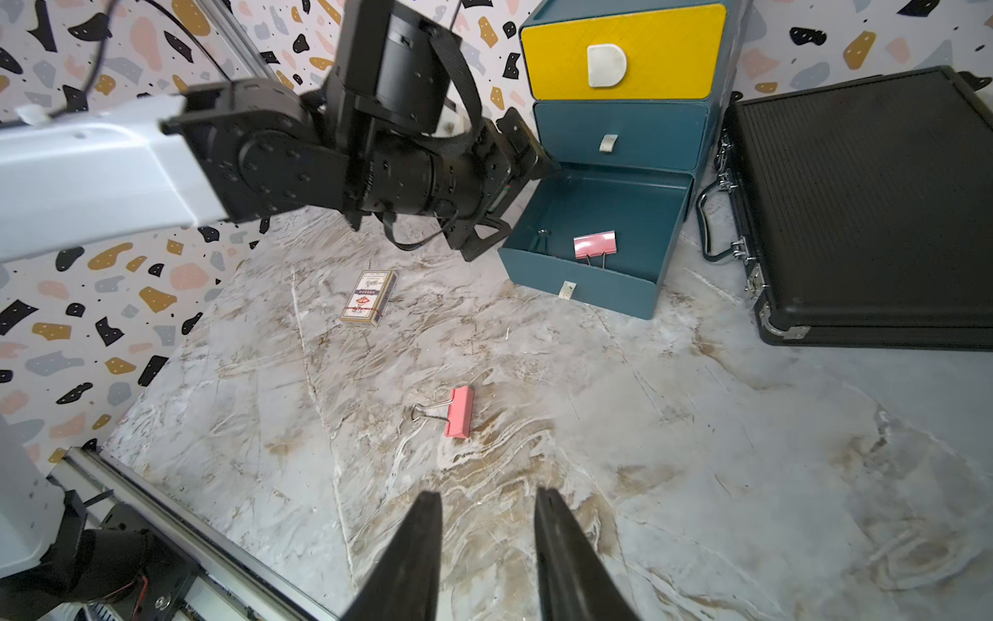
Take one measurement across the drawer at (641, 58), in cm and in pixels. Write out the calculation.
Actual span ≈ 17.7 cm
Edges: (527, 71), (719, 50)
Span in the image = sqrt((719 - 527)^2 + (71 - 50)^2) = 193 px
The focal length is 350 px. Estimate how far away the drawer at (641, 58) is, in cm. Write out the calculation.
Distance from the camera = focal length * actual span / span in the image = 350 * 17.7 / 193 = 32.1 cm
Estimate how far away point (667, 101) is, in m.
0.333
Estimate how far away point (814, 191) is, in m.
0.334
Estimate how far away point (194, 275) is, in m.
0.703
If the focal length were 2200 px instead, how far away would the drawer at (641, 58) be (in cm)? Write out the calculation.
Distance from the camera = focal length * actual span / span in the image = 2200 * 17.7 / 193 = 201.8 cm
